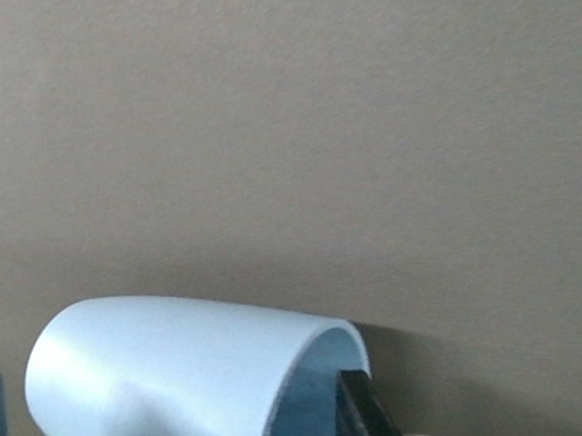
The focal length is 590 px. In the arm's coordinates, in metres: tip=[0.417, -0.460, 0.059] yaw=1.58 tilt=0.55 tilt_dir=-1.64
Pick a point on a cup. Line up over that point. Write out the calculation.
Cup: pixel (193, 406)
Going straight down, the gripper lands at: (173, 411)
Offset right in the picture ≈ 0.016 m
Offset up in the picture ≈ 0.010 m
Picture right, in the arm's axes = (cos(yaw), sin(yaw)) = (cos(1.58), sin(1.58)) = (-0.009, 1.000)
Picture up, in the arm's axes = (-sin(yaw), cos(yaw)) = (-1.000, -0.009)
Move = offset right × picture right + offset up × picture up = 0.016 × (-0.009, 1.000) + 0.010 × (-1.000, -0.009) = (-0.010, 0.016) m
Target = tip + move = (0.417, -0.460) + (-0.010, 0.016) = (0.407, -0.444) m
Distance to move = √((-0.010)² + 0.016²) = 0.019 m
Lined up to begin with (within 0.02 m)? 0.019 < 0.02, so yes
